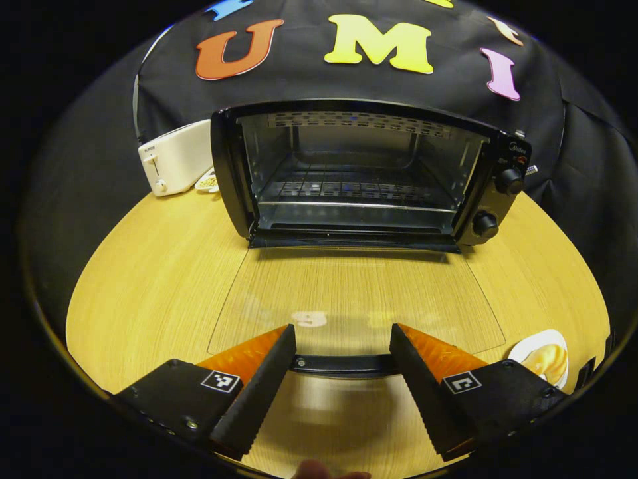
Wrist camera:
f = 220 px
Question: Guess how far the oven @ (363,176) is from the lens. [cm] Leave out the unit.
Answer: 32

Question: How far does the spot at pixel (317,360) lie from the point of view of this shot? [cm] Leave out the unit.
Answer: 14

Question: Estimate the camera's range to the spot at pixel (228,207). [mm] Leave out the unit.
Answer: 223

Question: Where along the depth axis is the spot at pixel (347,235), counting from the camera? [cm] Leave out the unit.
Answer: 24

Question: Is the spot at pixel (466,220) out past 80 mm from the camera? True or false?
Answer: True.

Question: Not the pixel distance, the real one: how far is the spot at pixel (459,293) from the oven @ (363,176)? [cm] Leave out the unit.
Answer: 24

